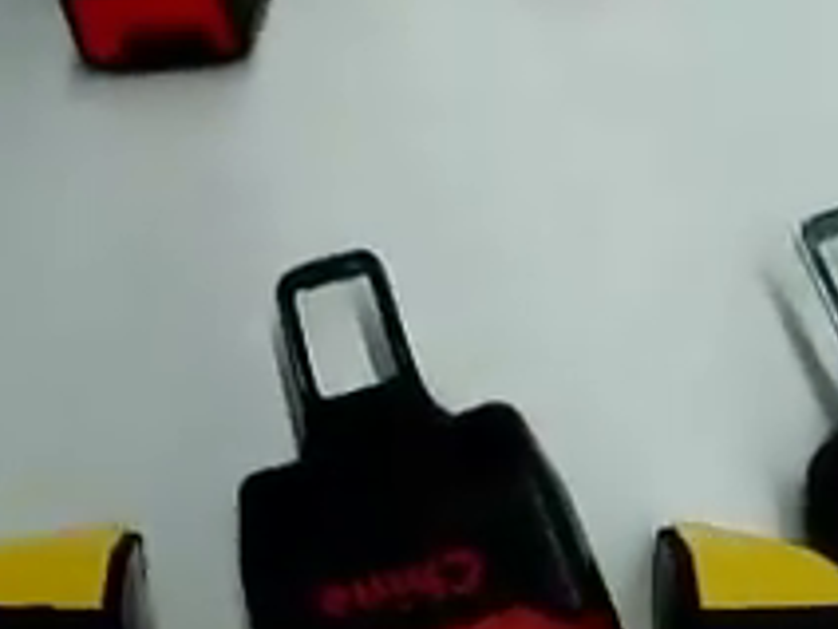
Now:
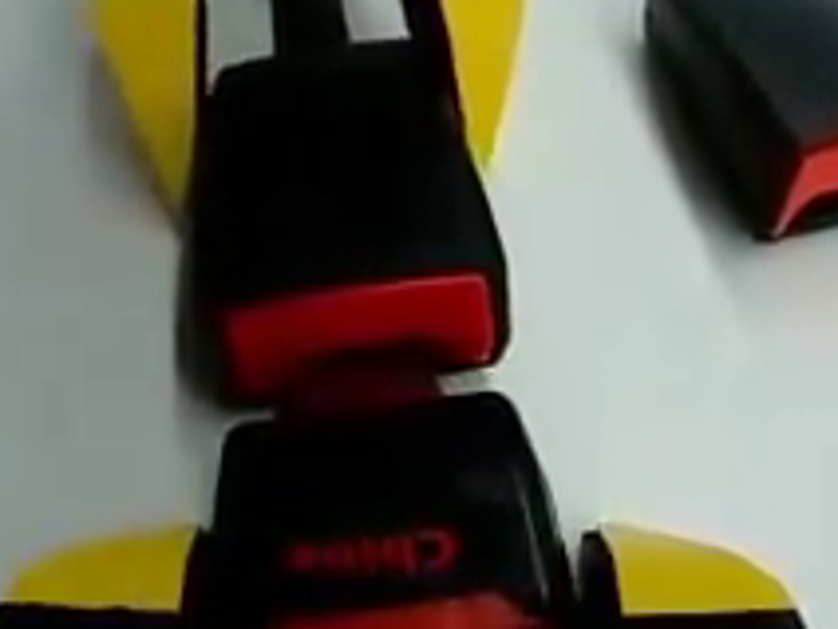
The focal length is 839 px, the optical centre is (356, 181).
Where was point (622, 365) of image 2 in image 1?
[406, 27]
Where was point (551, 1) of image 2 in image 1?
out of view
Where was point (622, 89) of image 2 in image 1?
out of view
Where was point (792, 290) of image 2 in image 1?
out of view
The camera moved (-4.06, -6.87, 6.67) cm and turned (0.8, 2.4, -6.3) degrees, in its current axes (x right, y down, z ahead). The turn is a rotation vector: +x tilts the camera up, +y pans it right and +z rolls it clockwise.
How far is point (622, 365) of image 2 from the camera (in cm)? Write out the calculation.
In image 1: (406, 27)
Lens distortion: too large to triangulate
Depth ≈ 14.5 cm
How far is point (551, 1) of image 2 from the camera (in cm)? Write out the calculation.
In image 1: out of view, so can't triangulate
Depth ≈ 21.7 cm
